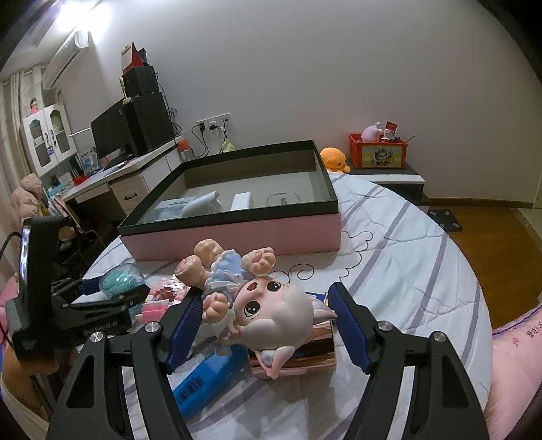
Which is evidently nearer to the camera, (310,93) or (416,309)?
(416,309)

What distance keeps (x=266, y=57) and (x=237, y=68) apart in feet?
0.620

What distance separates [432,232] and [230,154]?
36.7 cm

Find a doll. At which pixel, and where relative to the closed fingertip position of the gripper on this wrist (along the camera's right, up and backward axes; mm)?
(257, 304), offset (-5, 6, 44)

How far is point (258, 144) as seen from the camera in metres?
1.282

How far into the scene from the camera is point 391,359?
5.0 centimetres

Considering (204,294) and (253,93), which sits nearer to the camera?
(204,294)

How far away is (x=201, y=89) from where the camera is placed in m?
1.073

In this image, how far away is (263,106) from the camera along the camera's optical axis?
111.8 centimetres

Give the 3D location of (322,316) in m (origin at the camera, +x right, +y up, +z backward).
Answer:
(0.026, -0.039, -0.089)

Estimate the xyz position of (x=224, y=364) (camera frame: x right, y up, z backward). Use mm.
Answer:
(-30, -94, -126)

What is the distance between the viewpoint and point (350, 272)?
0.182 metres

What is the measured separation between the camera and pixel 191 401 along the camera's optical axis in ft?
0.339

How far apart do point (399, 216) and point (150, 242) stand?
0.315 meters

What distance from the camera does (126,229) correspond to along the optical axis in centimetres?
22.9

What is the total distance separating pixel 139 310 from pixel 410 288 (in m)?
0.267

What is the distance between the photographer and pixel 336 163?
98.6 centimetres

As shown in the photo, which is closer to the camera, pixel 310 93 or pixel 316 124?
pixel 310 93
